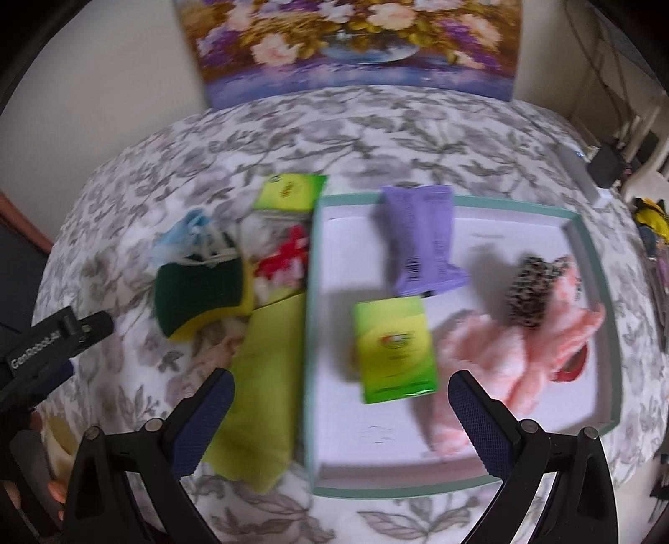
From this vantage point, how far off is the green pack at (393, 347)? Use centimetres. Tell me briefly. Estimated at 15.0cm.
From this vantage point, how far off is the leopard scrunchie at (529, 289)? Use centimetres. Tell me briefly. Estimated at 15.0cm.
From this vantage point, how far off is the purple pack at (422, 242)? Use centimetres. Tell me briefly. Estimated at 18.0cm.
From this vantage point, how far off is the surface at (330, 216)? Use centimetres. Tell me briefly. Estimated at 23.3cm.
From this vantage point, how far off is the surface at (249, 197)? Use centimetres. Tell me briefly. Estimated at 26.4cm.
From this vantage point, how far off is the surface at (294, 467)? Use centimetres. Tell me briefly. Estimated at 16.5cm.
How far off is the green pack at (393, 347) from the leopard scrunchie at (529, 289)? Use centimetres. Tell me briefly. Somewhere around 11.2cm.
